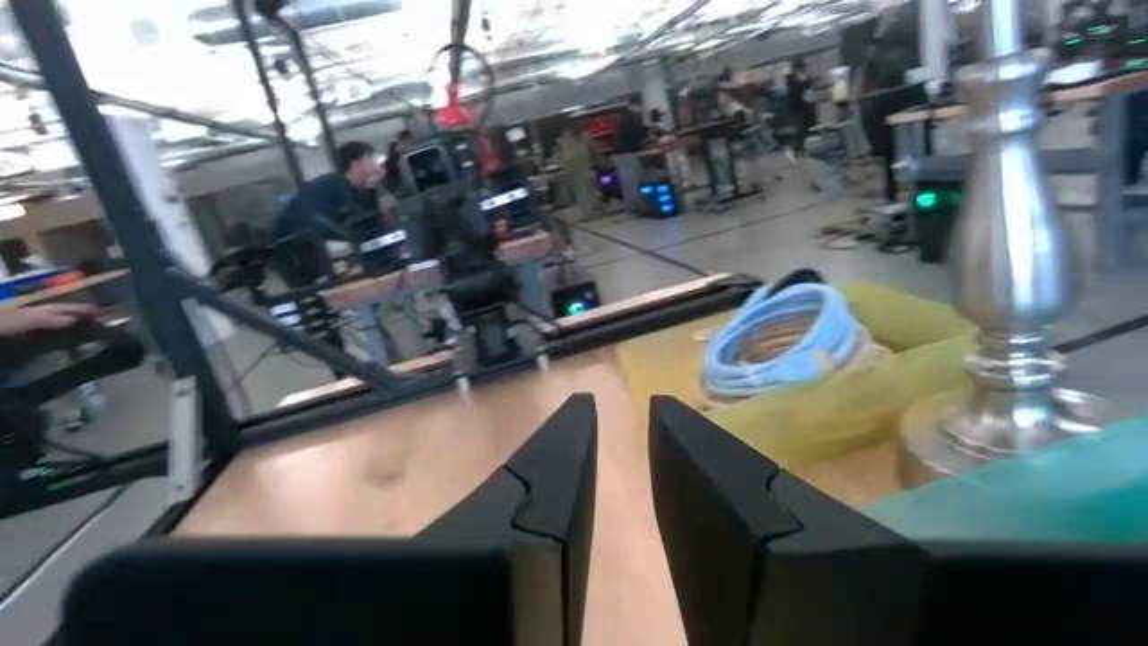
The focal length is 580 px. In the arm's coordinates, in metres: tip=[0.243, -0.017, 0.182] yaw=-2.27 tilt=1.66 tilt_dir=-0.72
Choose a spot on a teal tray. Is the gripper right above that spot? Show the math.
Teal tray: at (1062, 494)
Spot straight below the gripper: below the image
Offset right in the image ≈ 0.194 m
Offset up in the image ≈ 0.150 m
Image right, in the arm's axes = (cos(yaw), sin(yaw)) = (cos(-2.27), sin(-2.27)) = (-0.644, -0.765)
Image up, in the arm's axes = (-sin(yaw), cos(yaw)) = (0.765, -0.644)
Move = offset right × image right + offset up × image up = 0.194 × (-0.644, -0.765) + 0.150 × (0.765, -0.644) = (-0.010, -0.245) m
Target = tip + move = (0.243, -0.017) + (-0.010, -0.245) = (0.233, -0.262) m
Length of the move = √((-0.010)² + (-0.245)²) = 0.245 m
Lined up (within 0.02 m)? 0.245 ≥ 0.02, so no
